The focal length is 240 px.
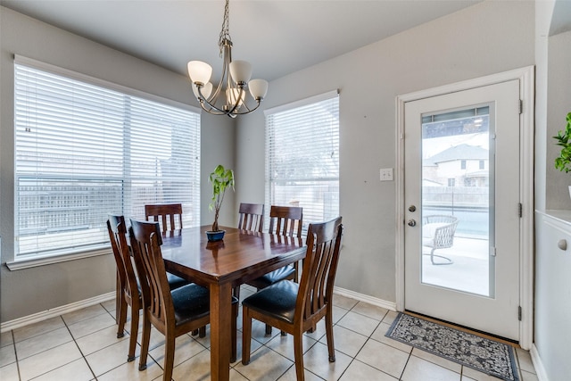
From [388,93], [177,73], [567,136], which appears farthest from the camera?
[177,73]

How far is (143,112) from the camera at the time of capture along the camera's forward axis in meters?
2.85

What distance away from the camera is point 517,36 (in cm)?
183

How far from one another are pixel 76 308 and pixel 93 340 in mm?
704

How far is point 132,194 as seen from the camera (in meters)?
2.77

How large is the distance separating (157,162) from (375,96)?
2648 millimetres

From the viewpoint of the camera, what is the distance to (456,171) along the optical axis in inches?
81.5

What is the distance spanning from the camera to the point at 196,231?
2.37 meters

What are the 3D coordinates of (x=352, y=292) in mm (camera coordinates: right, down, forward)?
(738, 1114, 2645)

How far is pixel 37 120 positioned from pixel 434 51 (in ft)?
11.9

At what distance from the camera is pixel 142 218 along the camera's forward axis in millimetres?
2875

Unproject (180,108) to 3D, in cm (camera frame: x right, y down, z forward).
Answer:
(-139, -109, 320)

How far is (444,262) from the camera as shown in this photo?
6.99 feet

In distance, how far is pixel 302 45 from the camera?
255 centimetres

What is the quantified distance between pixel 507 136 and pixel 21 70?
4.06 meters

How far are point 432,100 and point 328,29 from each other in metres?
1.17

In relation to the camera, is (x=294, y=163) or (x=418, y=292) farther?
(x=294, y=163)

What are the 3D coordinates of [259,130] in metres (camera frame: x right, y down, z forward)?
(-0.39, -0.88, 3.56)

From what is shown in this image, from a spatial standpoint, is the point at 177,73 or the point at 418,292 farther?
the point at 177,73

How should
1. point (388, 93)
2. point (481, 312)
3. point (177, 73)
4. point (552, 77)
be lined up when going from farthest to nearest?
point (177, 73)
point (388, 93)
point (481, 312)
point (552, 77)

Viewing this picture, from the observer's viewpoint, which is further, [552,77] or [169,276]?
[169,276]

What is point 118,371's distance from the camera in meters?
1.54

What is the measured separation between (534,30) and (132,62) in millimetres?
3717
